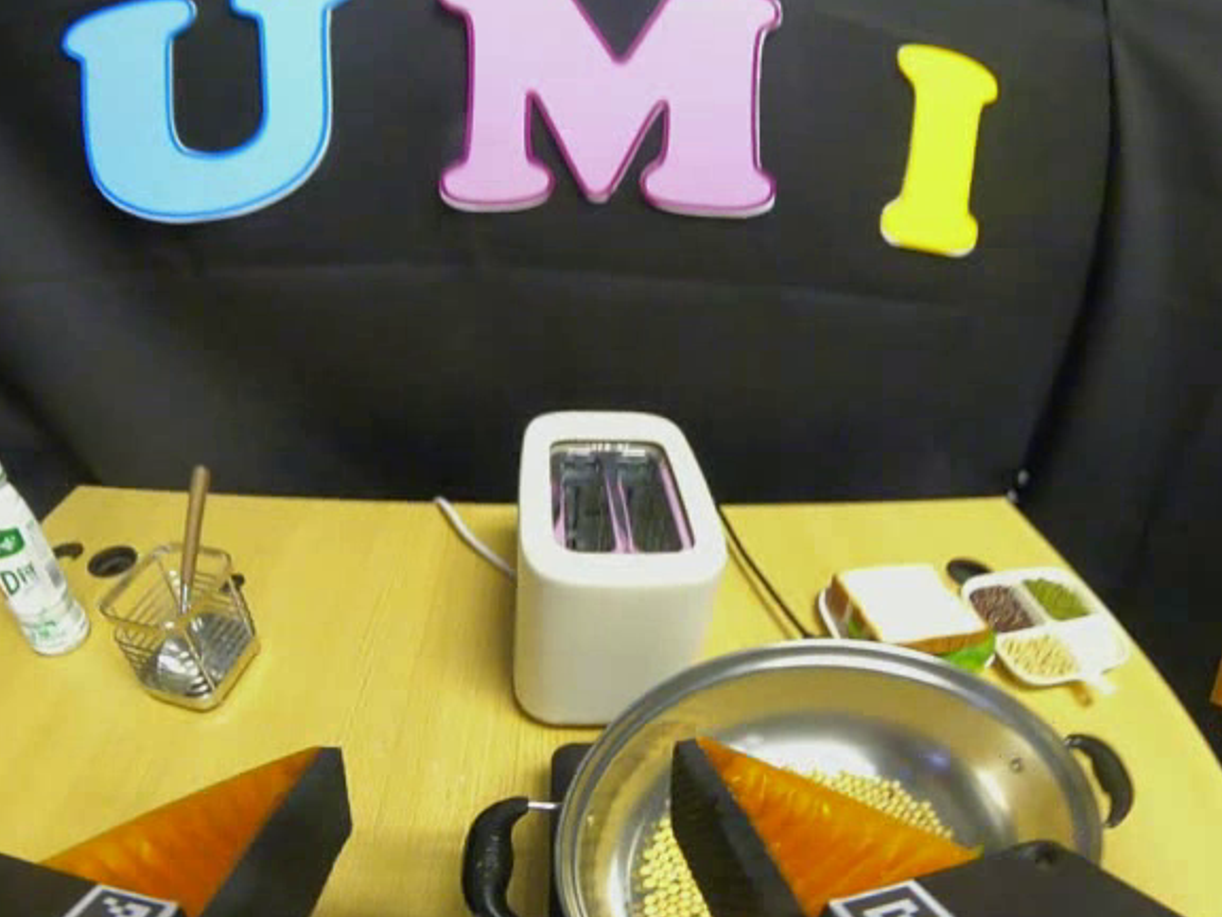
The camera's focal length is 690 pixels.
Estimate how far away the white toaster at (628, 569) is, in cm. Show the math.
Physical size ≈ 11.4 cm
Edges: (517, 565), (723, 573)
Size in pixels = √((723 − 517)² + (573 − 565)²) = 206 px
Distance = focal length × physical size / size in pixels = 690 × 11.4 / 206 = 38.2 cm
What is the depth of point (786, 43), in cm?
57.5
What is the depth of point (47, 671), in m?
0.441
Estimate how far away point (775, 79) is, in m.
0.599
